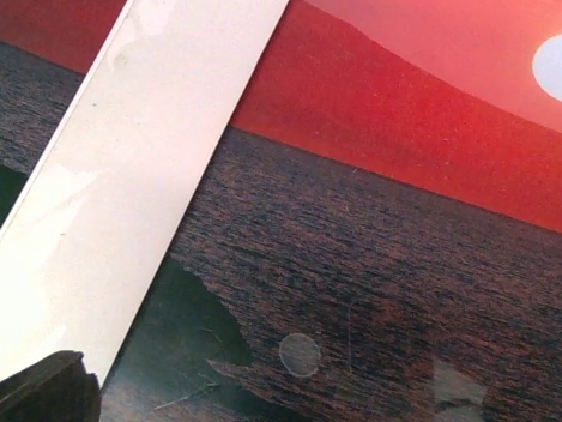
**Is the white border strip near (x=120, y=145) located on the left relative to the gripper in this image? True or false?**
true

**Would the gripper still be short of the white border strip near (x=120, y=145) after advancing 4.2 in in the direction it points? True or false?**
false

